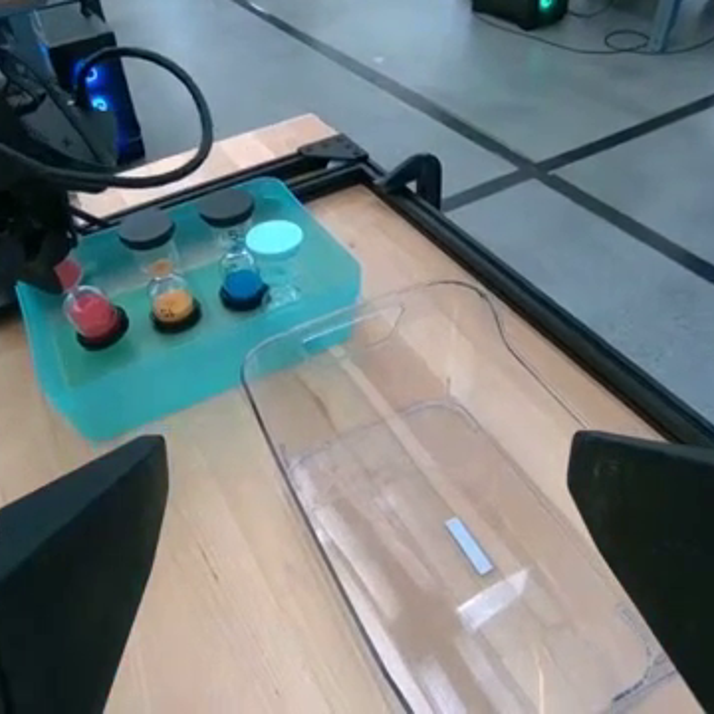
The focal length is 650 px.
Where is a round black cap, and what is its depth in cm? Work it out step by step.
Location: (145, 229)
Edges: (118, 229), (173, 229)
Size in pixels = 173 - 118 = 55 px
Actual size ~ 4.6 cm
Depth = focal length * actual size / size in pixels = 650 * 4.6 / 55 = 54.4 cm
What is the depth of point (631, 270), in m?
1.868
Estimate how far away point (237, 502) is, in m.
0.445
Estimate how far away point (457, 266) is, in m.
0.607
